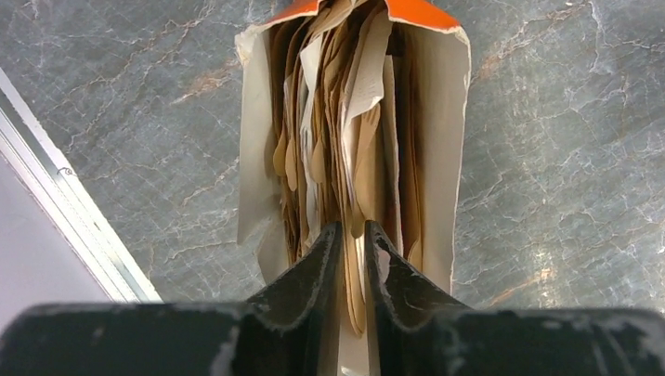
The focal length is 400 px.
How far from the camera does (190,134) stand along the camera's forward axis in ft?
0.82

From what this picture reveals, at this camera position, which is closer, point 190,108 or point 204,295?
point 190,108

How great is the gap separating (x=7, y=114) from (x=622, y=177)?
391 millimetres

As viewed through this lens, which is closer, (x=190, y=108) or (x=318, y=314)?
(x=318, y=314)

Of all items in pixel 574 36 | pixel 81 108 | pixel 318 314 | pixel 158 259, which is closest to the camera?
pixel 318 314

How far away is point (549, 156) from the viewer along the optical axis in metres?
0.25

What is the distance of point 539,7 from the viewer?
209mm

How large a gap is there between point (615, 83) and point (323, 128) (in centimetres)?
20.2

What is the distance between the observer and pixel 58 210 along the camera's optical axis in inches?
13.02

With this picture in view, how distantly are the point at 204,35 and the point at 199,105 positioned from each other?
41 millimetres

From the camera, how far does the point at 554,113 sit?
23.6 centimetres

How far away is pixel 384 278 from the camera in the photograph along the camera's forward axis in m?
0.09

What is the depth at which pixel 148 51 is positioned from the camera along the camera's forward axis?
229 millimetres

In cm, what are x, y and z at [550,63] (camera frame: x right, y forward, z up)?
(12.6, 22.2, 7.2)

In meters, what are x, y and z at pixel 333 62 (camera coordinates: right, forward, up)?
(0.001, 0.120, 0.038)

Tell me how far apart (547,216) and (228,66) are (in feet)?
0.76

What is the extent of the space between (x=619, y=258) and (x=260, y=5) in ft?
0.99

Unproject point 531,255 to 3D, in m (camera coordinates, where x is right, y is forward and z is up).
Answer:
(0.146, 0.287, -0.050)

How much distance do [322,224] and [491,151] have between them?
15.3cm

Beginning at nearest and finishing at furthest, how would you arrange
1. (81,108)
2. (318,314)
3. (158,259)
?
(318,314)
(81,108)
(158,259)

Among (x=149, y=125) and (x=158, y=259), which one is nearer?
(x=149, y=125)

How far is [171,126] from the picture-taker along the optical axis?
249 millimetres

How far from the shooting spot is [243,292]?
31.1 cm
